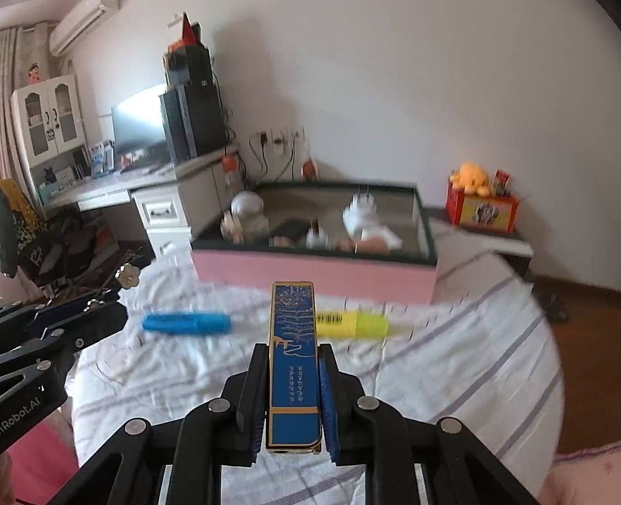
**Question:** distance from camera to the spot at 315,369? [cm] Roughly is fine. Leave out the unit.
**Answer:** 10

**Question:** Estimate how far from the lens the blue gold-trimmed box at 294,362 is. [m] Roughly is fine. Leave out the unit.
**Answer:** 0.10

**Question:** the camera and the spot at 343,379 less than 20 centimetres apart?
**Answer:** yes

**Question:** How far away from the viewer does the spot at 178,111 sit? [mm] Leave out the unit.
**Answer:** 1042

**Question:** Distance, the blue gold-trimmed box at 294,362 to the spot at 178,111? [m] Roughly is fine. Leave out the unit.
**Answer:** 1.31

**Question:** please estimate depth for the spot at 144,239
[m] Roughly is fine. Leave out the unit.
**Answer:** 2.02

